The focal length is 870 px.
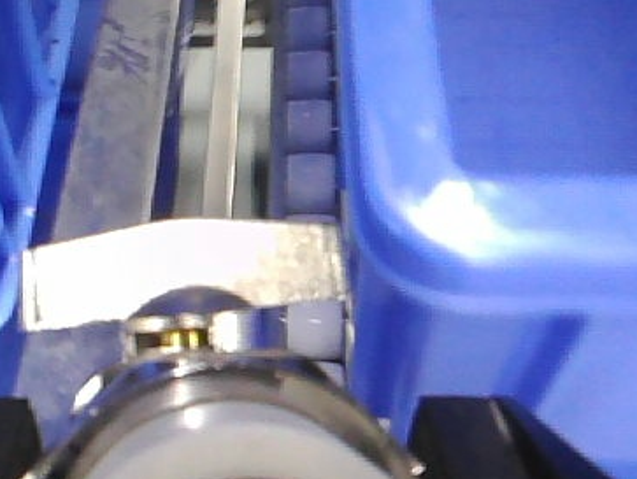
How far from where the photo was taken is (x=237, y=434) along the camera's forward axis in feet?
0.28

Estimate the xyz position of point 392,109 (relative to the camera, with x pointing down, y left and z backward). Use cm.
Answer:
(-2.7, -1.5, -18.3)

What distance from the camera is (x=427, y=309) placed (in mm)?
204

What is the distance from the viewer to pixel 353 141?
185 mm

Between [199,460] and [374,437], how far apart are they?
2.5 cm

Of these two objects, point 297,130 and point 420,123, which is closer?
point 420,123

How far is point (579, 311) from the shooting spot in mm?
175

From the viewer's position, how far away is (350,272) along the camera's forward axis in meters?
0.20

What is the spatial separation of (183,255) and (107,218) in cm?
21.5

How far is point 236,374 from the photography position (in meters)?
0.10

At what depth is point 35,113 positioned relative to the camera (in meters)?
0.38

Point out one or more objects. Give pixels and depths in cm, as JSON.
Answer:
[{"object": "blue shelf box", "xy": [576, 93], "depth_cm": 40.4}, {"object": "flat silver handle", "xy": [179, 271], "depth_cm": 13.6}, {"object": "metal valve", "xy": [188, 328], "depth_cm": 12.3}, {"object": "roller track", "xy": [302, 41], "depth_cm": 45.1}]

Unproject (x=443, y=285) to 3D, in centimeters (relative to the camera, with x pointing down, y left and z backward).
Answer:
(0.9, -2.4, -17.3)

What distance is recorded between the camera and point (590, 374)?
0.22 m

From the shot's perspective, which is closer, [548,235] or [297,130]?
[548,235]

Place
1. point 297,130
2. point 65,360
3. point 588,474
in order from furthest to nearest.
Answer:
point 297,130 → point 65,360 → point 588,474

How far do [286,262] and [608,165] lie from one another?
266mm

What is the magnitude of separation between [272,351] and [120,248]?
39 mm
